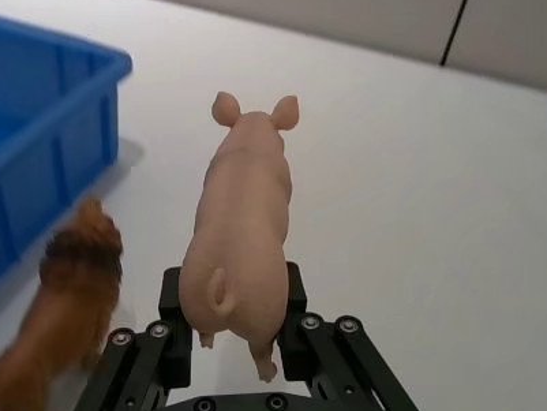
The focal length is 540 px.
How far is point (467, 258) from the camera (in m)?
0.313
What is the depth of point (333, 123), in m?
0.420
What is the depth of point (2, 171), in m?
0.240
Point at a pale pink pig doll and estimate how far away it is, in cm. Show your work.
Position in the image: (243, 205)
Endpoints: (194, 233), (285, 239)
Span in pixels = √((285 - 194)² + (239 - 233)²) = 91 px
Real span ≈ 2.7 cm
Distance = focal length × real span / span in pixels = 540 × 2.7 / 91 = 16.0 cm
